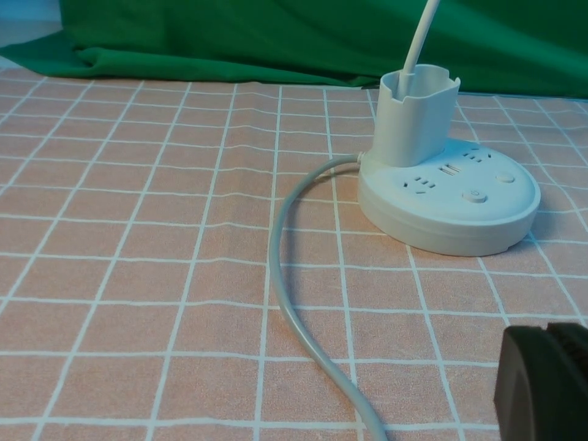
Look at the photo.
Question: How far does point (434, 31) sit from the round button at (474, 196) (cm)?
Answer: 26.8 cm

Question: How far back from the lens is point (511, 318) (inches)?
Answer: 12.7 in

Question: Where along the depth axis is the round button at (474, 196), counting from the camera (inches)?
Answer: 14.5 in

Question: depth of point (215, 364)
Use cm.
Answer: 28.7 cm

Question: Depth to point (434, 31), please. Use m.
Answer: 0.567 m

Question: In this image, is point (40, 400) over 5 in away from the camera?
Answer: Yes

